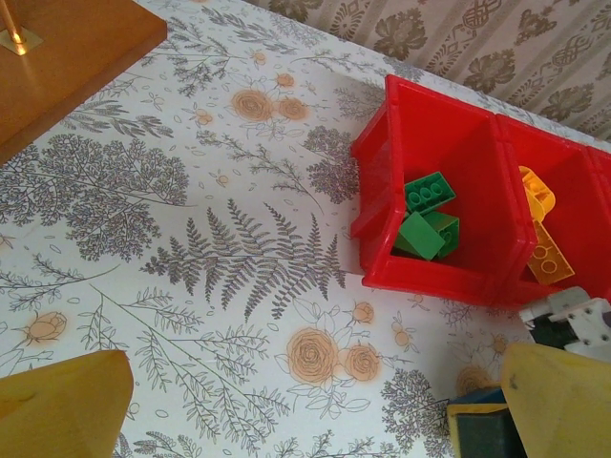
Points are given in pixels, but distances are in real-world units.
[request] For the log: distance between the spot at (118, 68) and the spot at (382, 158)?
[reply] 24.2 cm
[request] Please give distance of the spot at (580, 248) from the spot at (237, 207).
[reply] 33.6 cm
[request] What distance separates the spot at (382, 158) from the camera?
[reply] 31.9 cm
